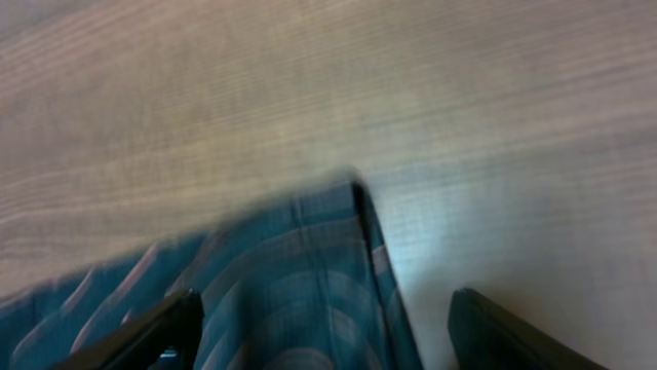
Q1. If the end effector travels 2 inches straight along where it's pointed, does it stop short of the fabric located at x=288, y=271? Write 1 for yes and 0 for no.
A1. 0

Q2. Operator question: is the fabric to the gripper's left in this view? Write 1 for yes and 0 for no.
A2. 1

